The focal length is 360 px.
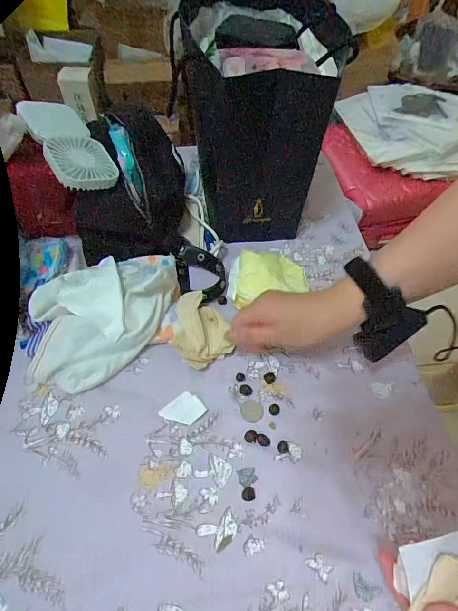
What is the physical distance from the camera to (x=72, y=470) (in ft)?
1.142

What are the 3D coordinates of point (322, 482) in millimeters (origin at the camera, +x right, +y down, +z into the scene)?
(92, 175, 356)

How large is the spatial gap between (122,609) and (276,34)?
1.994 ft

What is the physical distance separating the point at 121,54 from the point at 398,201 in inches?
33.45

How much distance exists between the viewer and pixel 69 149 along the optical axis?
0.417 metres

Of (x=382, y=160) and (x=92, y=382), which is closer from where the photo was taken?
(x=92, y=382)

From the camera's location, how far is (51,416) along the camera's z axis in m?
0.374

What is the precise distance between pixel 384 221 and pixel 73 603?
1.047 meters

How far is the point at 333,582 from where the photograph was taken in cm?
31.1

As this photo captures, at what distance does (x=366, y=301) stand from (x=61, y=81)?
986 mm

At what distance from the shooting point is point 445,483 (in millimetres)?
364

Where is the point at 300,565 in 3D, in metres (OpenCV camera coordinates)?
(0.062, 0.228, 0.316)

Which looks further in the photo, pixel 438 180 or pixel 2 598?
pixel 438 180

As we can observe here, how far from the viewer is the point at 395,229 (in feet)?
3.440

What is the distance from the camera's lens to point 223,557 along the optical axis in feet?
1.035

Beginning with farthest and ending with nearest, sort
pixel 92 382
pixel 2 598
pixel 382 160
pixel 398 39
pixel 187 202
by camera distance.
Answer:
1. pixel 398 39
2. pixel 382 160
3. pixel 187 202
4. pixel 92 382
5. pixel 2 598

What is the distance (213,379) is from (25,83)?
3.560ft

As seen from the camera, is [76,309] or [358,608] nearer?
[358,608]

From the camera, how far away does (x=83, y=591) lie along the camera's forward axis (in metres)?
0.299

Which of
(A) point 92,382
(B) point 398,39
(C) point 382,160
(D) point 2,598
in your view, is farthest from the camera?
(B) point 398,39

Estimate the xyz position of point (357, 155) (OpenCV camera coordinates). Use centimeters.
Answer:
(36.2, -42.2, 101.0)

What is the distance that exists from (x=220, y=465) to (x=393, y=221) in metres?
0.913

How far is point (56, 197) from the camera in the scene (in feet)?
1.463
